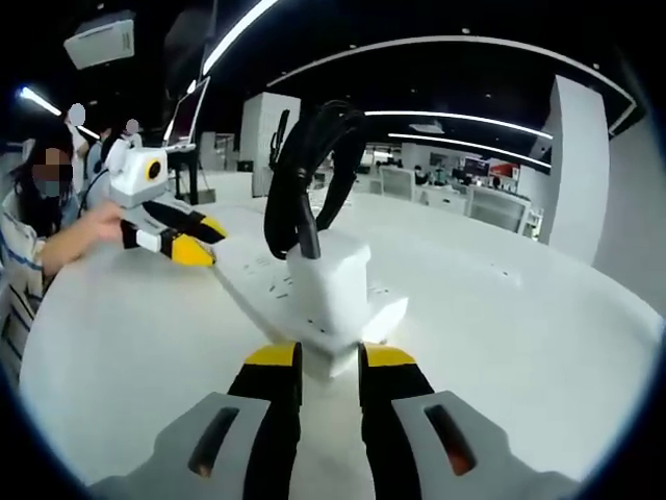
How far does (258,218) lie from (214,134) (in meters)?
5.090

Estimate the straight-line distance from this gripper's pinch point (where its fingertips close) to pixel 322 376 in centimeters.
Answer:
3.0

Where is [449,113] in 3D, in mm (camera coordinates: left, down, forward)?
(-2258, -2627, 3203)

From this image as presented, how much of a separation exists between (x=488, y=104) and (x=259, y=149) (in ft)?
13.822

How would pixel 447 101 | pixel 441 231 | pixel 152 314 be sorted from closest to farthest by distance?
1. pixel 152 314
2. pixel 441 231
3. pixel 447 101

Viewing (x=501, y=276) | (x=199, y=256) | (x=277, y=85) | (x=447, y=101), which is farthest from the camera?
(x=277, y=85)

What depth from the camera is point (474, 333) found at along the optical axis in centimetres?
15.5

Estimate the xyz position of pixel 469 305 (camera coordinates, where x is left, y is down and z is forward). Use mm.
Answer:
(-148, 61, 197)

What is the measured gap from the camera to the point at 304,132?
80mm

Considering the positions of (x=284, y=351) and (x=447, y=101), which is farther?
(x=447, y=101)

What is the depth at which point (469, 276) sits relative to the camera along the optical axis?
10.57 inches

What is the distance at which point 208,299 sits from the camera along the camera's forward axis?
171 mm

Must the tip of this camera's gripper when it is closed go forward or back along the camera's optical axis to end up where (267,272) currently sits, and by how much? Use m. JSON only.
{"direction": "forward", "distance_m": 0.048}

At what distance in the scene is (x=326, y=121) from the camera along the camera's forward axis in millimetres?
84

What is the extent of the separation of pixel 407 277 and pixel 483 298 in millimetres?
102

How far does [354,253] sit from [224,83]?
4.742m

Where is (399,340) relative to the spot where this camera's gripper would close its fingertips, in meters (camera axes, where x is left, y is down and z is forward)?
(-0.039, 0.014, 0.023)

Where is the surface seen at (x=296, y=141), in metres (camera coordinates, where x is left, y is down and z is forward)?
(0.015, -0.043, 0.080)

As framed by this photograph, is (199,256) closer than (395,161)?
Yes

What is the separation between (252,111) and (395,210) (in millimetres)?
4256

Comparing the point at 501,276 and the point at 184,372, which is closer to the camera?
the point at 184,372

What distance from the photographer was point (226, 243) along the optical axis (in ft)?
0.770

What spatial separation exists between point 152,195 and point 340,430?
30.5 cm

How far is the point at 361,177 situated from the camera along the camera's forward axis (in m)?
2.518

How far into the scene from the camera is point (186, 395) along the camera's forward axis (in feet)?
0.268

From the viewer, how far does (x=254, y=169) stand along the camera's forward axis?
3742 millimetres

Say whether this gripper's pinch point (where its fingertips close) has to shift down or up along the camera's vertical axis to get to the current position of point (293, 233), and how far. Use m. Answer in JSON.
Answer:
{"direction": "up", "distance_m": 0.062}
